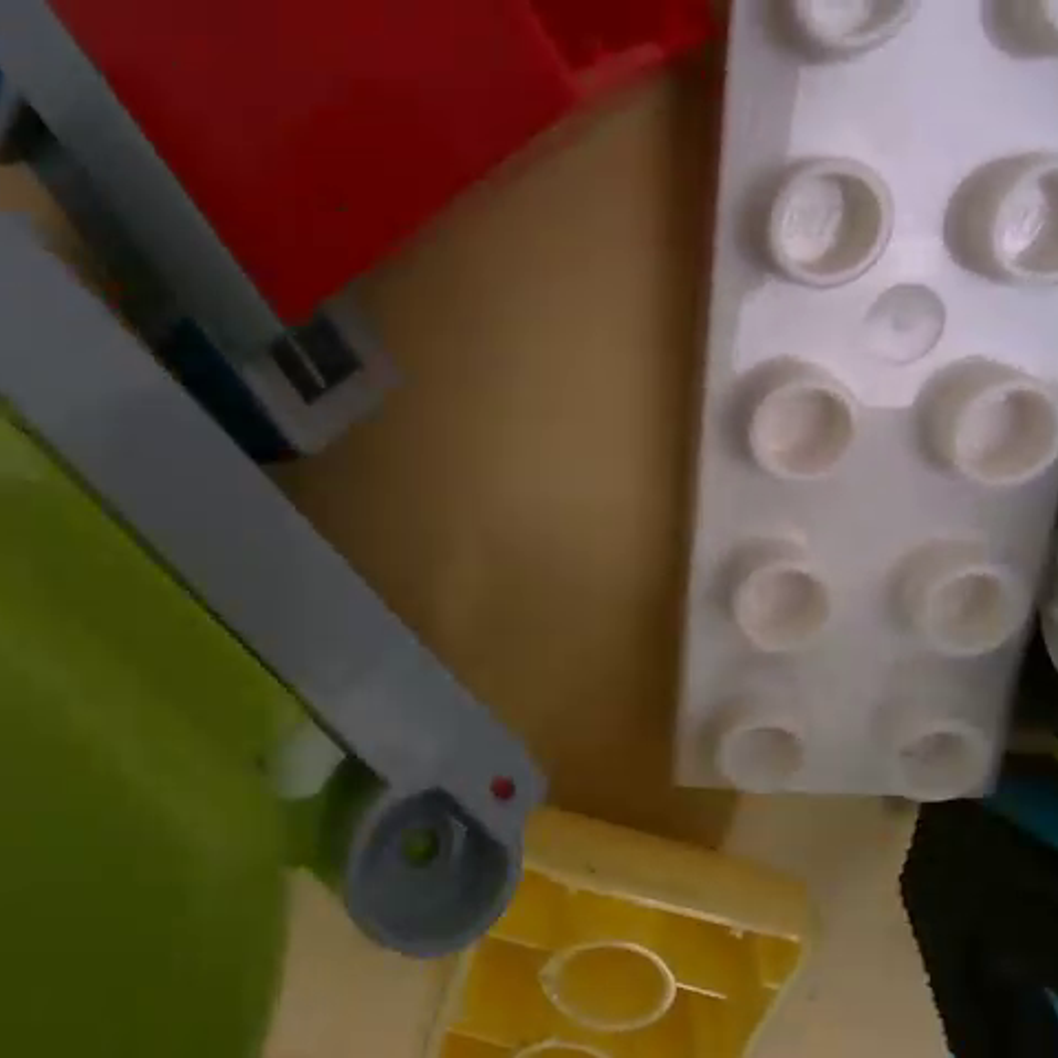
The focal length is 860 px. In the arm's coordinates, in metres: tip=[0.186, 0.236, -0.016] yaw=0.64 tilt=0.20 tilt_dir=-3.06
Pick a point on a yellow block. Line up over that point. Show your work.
Yellow block: at (631, 937)
Going straight down, the gripper lands at: (512, 849)
Gap right in the image ~ 0.014 m
Gap up in the image ~ -0.005 m
Image right, in the arm's axes = (cos(yaw), sin(yaw)) = (cos(0.64), sin(0.64)) = (0.802, 0.597)
Image up, in the arm's axes = (-sin(yaw), cos(yaw)) = (-0.597, 0.802)
Move = gap right * image right + gap up * image up = 0.014 * (0.802, 0.597) + (-0.005) * (-0.597, 0.802) = (0.014, 0.004) m
Target = tip + move = (0.186, 0.236) + (0.014, 0.004) = (0.200, 0.240) m
Distance to move = sqrt(0.014**2 + 0.004**2) = 0.015 m
Lined up to begin with (within 0.02 m)? 0.015 < 0.02, so yes
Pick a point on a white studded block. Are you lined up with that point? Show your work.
White studded block: at (887, 419)
Going straight down, the gripper lands at: (512, 849)
Gap right in the image ~ 0.033 m
Gap up in the image ~ 0.048 m
Image right, in the arm's axes = (cos(yaw), sin(yaw)) = (cos(0.64), sin(0.64)) = (0.802, 0.597)
Image up, in the arm's axes = (-sin(yaw), cos(yaw)) = (-0.597, 0.802)
Move = gap right * image right + gap up * image up = 0.033 * (0.802, 0.597) + 0.048 * (-0.597, 0.802) = (-0.002, 0.058) m
Target = tip + move = (0.186, 0.236) + (-0.002, 0.058) = (0.184, 0.294) m
Distance to move = sqrt((-0.002)**2 + 0.058**2) = 0.058 m
Lined up (within 0.02 m)? 0.058 >= 0.02, so no
